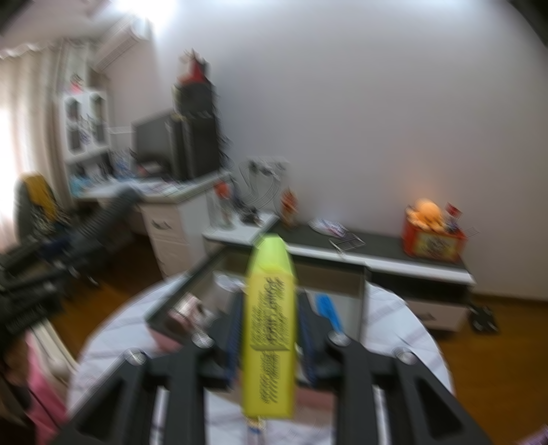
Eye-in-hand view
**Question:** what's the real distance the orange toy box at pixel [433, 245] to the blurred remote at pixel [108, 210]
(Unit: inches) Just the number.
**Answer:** 49.1

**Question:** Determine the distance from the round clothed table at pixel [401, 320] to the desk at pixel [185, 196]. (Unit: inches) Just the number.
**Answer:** 41.0

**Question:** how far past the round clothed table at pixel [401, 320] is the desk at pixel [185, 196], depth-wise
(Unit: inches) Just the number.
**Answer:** 30.1

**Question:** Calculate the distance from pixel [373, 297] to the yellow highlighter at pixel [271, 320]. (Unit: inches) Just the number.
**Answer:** 13.1

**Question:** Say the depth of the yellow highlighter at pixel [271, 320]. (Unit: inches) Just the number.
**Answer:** 3.5

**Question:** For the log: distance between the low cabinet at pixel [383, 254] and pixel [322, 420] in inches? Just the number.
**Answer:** 39.2

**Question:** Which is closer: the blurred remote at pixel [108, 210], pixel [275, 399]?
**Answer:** pixel [275, 399]

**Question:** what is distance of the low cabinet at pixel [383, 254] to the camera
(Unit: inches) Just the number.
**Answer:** 40.8

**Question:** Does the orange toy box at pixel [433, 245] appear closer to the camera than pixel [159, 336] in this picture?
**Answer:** no

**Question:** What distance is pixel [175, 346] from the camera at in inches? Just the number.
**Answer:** 9.6

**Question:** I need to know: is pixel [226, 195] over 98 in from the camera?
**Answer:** no

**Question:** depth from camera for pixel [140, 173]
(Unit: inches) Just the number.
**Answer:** 68.1

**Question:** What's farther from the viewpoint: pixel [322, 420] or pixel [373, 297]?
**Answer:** pixel [373, 297]

